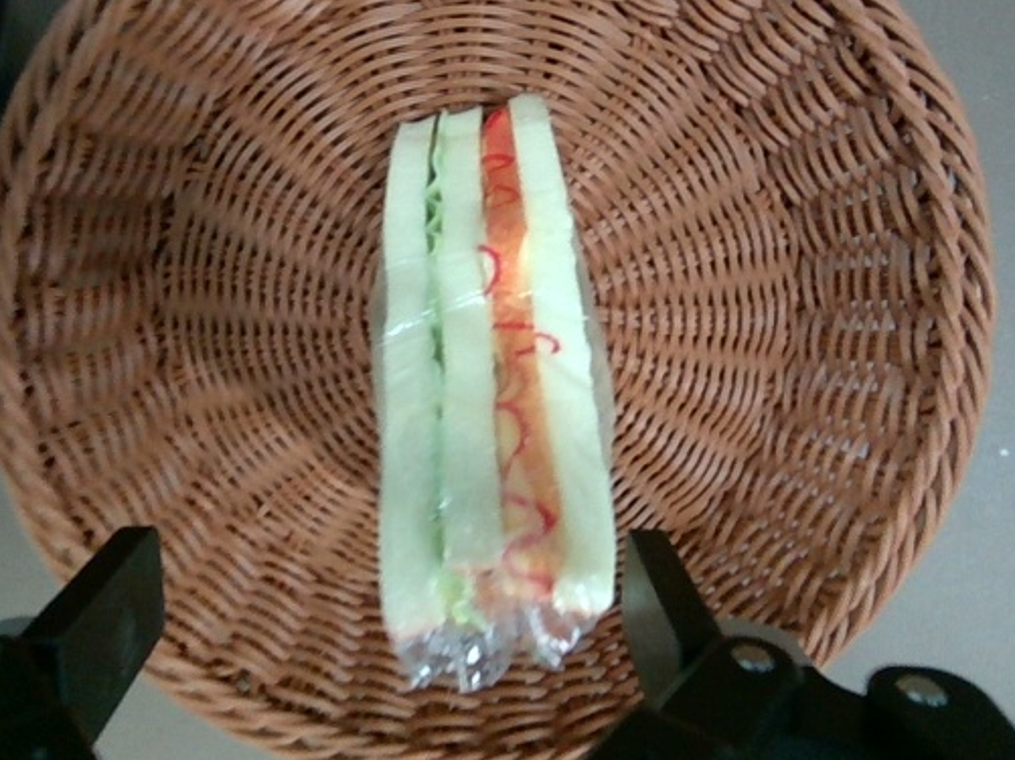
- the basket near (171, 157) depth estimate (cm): 25.6
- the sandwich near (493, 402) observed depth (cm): 17.9
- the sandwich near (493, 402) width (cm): 5.5
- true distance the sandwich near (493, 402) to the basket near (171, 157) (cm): 14.4
